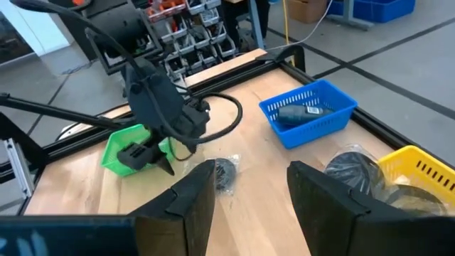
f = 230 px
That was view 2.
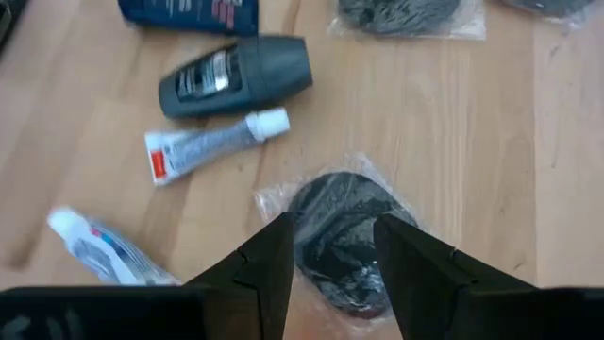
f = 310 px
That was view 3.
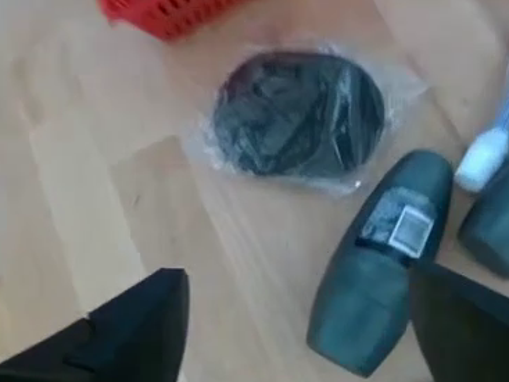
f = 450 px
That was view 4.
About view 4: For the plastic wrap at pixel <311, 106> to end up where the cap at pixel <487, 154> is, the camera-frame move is 8cm right, 3cm down and 4cm back.
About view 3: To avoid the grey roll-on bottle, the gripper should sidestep right.
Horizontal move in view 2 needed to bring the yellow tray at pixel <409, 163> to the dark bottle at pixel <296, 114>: left.
